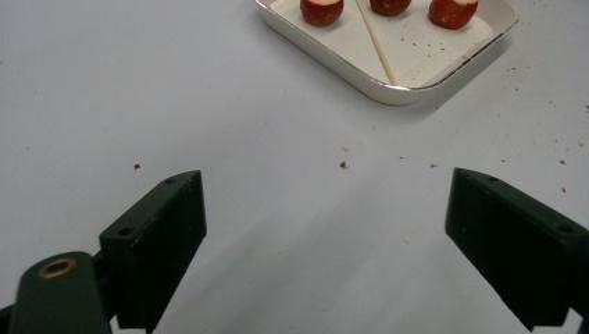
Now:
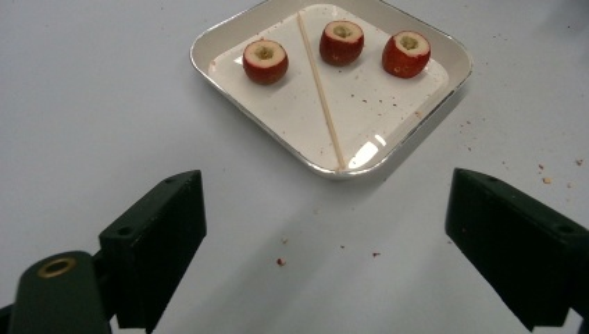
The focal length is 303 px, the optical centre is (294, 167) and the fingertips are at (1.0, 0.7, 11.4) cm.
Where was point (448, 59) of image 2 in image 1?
[492, 15]
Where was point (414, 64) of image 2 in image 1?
[462, 13]
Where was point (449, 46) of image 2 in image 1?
[495, 2]
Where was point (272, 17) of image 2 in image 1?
out of view
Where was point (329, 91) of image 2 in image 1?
[380, 35]
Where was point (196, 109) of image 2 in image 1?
[255, 42]
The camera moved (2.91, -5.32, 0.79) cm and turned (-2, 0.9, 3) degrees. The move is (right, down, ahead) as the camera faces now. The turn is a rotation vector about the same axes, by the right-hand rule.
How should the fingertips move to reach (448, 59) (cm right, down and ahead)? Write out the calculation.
Same point in image 1: (492, 15)
Lens distortion: small
With the camera's turn undone = (492, 15) rotated by (2, -0.9, -3) degrees = (480, -7)
Disparity in y = -7 - 59 = -66 px
Pixels from centre = -7 - 167 = -174 px
Depth = (focal length * move down - pixels from centre * move ahead) / disparity = (303 * (-5.32) - (-174) * 0.79) / (-66) = (-1611.96 - (-137.46)) / (-66) = -1474.5 / (-66) = 22.3 cm
Right of the camera = (x - centre x) * depth / focal length = (448 - 294) * 22.3 / 303 = 11.3 cm
Down from the camera = (y - centre y) * depth / focal length = (59 - 167) * 22.3 / 303 = -7.9 cm
Offset = (right, down, depth) - fingertips = (11.3, -7.9, 22.3) - (1.0, 0.7, 11.4) = (10.3, -8.6, 10.9) cm
Is that point where the fingertips would close? no
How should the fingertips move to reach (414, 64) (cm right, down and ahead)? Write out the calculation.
Same point in image 1: (462, 13)
Lens distortion: small
With the camera's turn undone = (462, 13) rotated by (2, -0.9, -3) degrees = (450, -8)
Disparity in y = -8 - 64 = -72 px
Pixels from centre = -8 - 167 = -175 px
Depth = (focal length * move down - pixels from centre * move ahead) / disparity = (303 * (-5.32) - (-175) * 0.79) / (-72) = (-1611.96 - (-138.25)) / (-72) = -1473.71 / (-72) = 20.5 cm
Right of the camera = (x - centre x) * depth / focal length = (414 - 294) * 20.5 / 303 = 8.1 cm
Down from the camera = (y - centre y) * depth / focal length = (64 - 167) * 20.5 / 303 = -7.0 cm
Offset = (right, down, depth) - fingertips = (8.1, -7.0, 20.5) - (1.0, 0.7, 11.4) = (7.1, -7.7, 9.1) cm
Is that point where the fingertips would close? no
